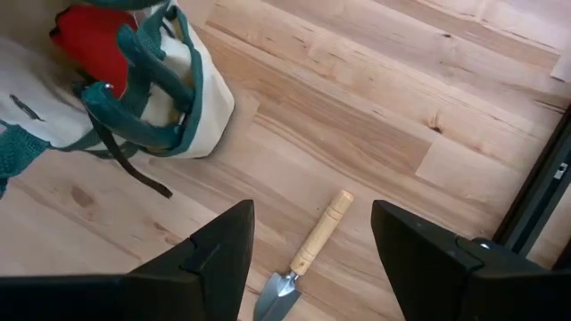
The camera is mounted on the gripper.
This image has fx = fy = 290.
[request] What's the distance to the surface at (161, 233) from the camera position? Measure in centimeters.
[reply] About 32 cm.
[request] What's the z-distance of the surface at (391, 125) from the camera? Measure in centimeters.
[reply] About 27 cm.
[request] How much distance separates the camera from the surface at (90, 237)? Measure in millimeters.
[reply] About 331 mm.
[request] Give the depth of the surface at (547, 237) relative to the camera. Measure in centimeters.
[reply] About 24 cm.
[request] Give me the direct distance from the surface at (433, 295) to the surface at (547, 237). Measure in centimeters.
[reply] About 25 cm.
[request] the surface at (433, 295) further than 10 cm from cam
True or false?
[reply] False.
